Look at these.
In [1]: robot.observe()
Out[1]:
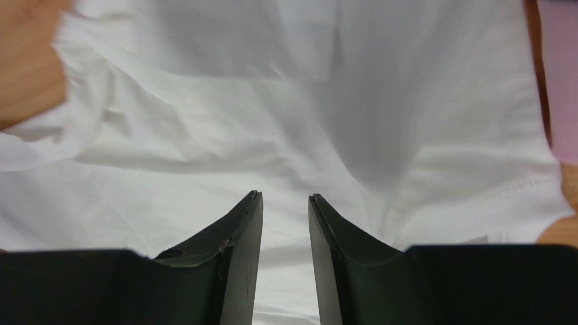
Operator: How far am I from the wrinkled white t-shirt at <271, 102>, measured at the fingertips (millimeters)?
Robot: 50 millimeters.
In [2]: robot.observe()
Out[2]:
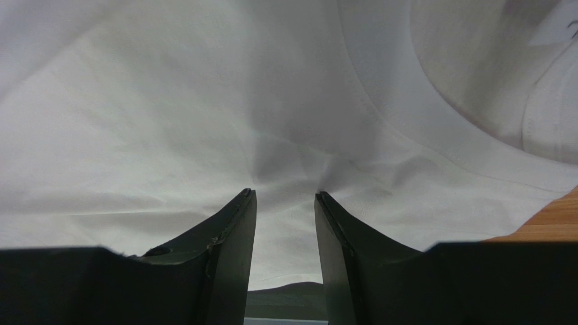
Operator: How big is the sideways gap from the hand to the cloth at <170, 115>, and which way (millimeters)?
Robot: Left 53 millimeters.
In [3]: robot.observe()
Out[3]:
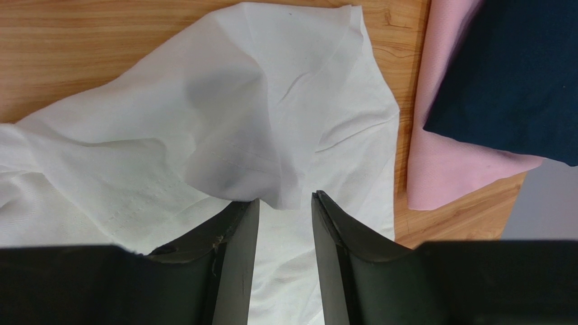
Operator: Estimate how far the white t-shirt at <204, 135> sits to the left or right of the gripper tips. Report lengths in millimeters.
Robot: Left 35 millimeters.
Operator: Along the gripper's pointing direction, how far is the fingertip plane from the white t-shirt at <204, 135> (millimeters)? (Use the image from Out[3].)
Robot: 7 millimeters.
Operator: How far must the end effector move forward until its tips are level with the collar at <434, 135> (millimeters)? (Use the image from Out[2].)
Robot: 9 millimeters.
